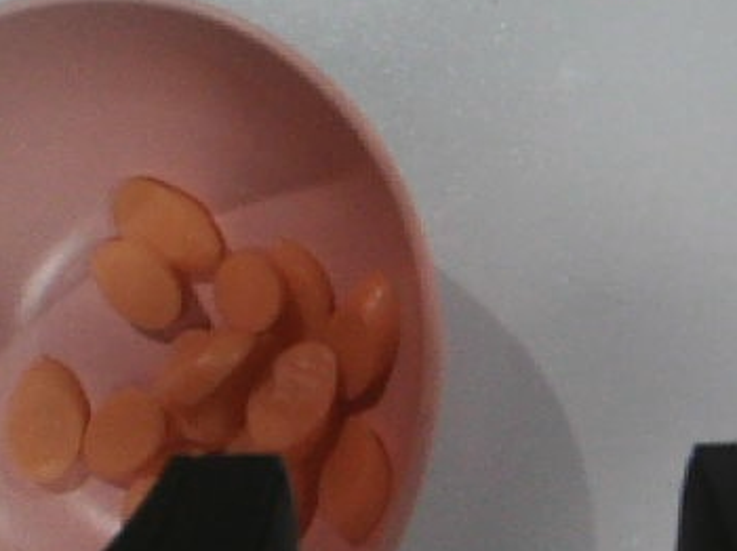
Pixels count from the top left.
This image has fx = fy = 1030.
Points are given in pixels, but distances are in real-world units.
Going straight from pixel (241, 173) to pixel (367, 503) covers 79 millimetres.
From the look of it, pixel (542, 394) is 231 millimetres from the camera.
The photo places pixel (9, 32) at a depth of 211 millimetres.
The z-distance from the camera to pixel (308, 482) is 214 millimetres.
